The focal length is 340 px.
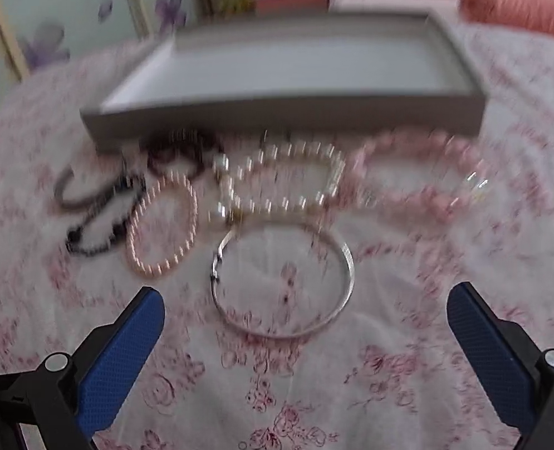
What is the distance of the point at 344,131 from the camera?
23.0 cm

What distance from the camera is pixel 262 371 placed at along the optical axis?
140 mm

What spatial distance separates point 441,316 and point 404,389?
0.126 ft

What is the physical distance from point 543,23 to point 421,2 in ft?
2.288

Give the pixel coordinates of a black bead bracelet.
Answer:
[107, 224]

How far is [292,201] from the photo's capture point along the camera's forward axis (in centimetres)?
20.0

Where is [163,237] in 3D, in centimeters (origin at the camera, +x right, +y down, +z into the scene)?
(-6.7, 0.8, 19.8)

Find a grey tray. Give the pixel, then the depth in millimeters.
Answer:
[285,112], 226 millimeters

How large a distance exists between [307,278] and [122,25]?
65.43 inches

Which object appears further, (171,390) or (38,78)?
(38,78)

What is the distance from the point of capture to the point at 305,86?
28.3 cm

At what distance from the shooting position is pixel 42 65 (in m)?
0.915

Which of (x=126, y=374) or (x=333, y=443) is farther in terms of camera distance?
(x=333, y=443)

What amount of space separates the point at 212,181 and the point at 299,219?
6.8 centimetres

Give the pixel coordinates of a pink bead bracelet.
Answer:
[418,179]

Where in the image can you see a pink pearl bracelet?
[165, 229]

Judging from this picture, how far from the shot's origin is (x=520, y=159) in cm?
18.9

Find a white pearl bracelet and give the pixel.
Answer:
(279,182)

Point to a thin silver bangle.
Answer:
[285, 279]

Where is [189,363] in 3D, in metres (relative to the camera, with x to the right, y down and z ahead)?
(-0.041, 0.064, 0.146)

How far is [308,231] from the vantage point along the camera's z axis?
0.185m

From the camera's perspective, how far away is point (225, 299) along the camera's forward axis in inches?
6.52

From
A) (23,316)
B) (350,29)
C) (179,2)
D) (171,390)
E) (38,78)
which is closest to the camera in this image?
(171,390)
